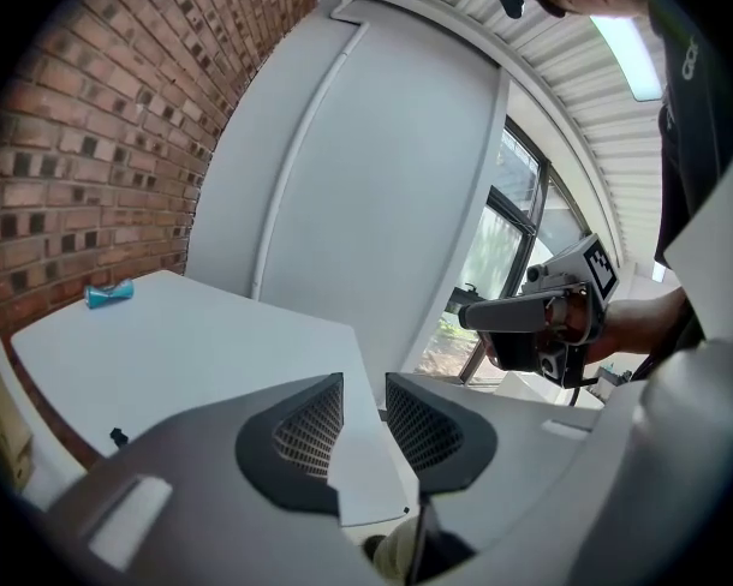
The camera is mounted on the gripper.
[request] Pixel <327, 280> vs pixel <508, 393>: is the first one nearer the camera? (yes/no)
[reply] Yes.
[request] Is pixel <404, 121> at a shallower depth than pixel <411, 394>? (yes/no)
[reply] No.
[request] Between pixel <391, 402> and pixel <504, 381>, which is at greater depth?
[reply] Pixel <504, 381>.
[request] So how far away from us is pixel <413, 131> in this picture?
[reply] About 27.7 in.
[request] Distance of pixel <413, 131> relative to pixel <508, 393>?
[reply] About 83.1 in.
